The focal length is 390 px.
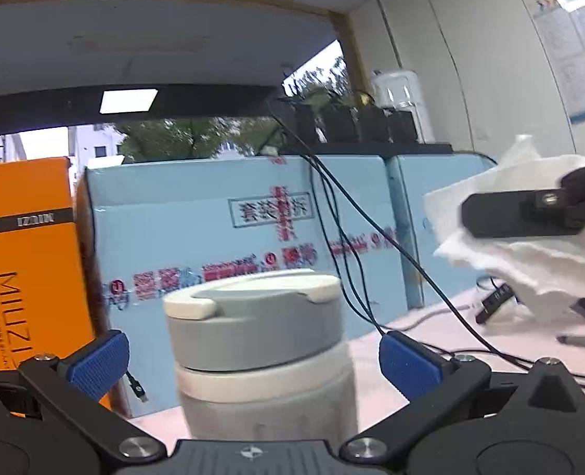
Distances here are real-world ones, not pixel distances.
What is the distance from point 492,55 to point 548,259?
2501mm

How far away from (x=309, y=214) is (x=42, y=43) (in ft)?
9.69

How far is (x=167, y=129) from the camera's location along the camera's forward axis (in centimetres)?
371.2

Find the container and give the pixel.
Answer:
[260, 354]

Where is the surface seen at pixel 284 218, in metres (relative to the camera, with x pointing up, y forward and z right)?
(0.025, 0.508, -0.010)

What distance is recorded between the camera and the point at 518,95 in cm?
193.2

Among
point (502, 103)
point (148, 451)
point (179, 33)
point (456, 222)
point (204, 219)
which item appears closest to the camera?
point (148, 451)

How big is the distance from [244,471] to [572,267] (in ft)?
0.41

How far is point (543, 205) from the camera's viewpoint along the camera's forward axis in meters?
0.11

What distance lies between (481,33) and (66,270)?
2.59 m

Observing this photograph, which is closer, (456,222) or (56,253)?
(456,222)

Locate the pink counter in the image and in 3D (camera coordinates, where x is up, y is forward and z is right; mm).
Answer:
(447,328), at (-128, 517, 225)

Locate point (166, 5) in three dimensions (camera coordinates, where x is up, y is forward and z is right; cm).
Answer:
(167.2, 232.8, -86.3)

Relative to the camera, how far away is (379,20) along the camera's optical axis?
8.672ft

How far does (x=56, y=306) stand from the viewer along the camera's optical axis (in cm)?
31.4

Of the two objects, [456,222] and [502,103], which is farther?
[502,103]

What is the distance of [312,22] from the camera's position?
2941 mm

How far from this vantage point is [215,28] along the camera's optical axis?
280.6 cm

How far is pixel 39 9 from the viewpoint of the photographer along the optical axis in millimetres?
1845
